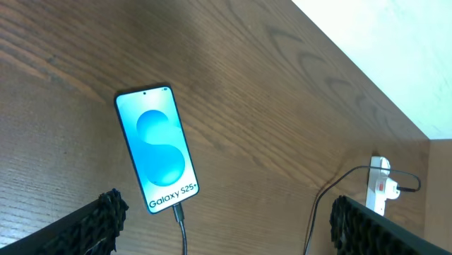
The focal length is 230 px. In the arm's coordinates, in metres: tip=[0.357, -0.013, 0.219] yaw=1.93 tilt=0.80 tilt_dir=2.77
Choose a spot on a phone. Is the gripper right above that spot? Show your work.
Phone: at (146, 109)
Spot straight below the gripper: (120, 170)
Offset right in the image ≈ 0.025 m
Offset up in the image ≈ 0.077 m
Image right, in the arm's axes = (cos(yaw), sin(yaw)) = (cos(1.93), sin(1.93)) = (-0.352, 0.936)
Image up, in the arm's axes = (-sin(yaw), cos(yaw)) = (-0.936, -0.352)
Move = offset right · image right + offset up · image up = 0.025 · (-0.352, 0.936) + 0.077 · (-0.936, -0.352) = (-0.081, -0.004) m
Target = tip + move = (0.357, -0.013) + (-0.081, -0.004) = (0.276, -0.017) m
Length of the move = √((-0.081)² + (-0.004)²) = 0.081 m
Lined up (within 0.02 m)? 0.081 ≥ 0.02, so no
